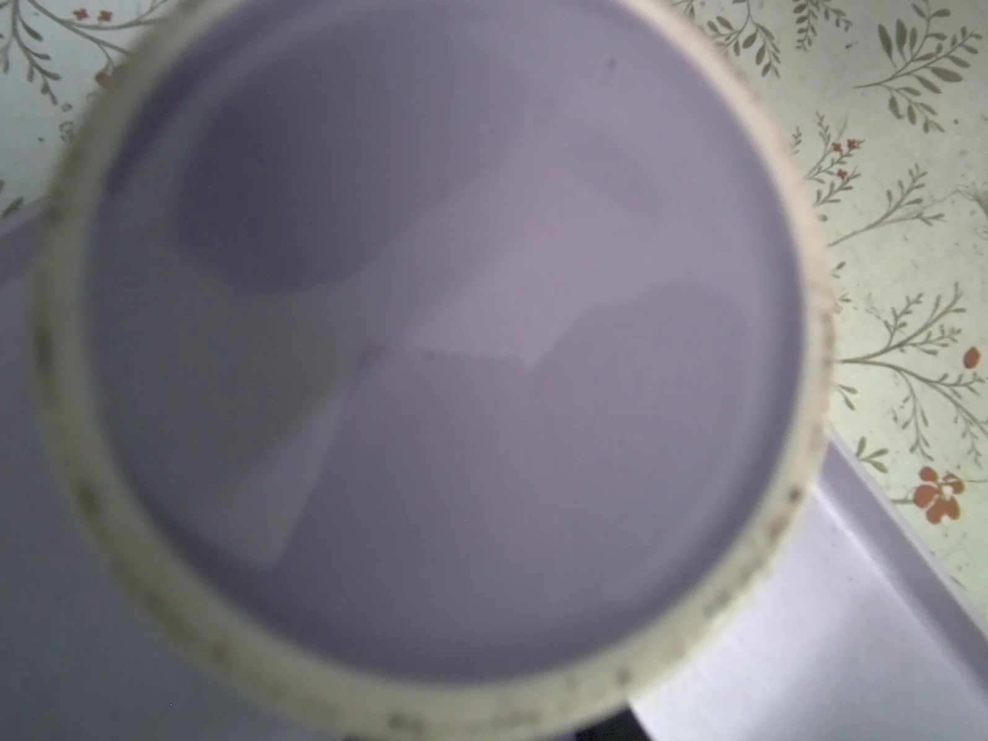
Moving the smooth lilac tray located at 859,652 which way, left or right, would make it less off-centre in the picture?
left
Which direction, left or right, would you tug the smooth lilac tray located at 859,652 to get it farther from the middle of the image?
right
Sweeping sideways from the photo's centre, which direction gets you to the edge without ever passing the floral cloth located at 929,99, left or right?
left
